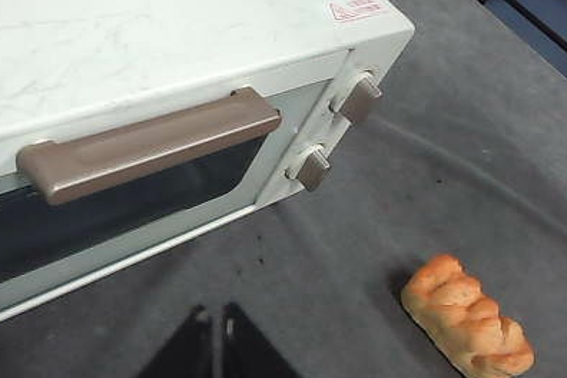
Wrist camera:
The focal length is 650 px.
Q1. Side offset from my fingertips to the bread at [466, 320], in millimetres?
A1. 189 mm to the right

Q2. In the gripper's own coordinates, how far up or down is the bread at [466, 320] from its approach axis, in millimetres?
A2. 214 mm down

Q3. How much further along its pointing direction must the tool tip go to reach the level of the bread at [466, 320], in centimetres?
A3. Around 32.4 cm

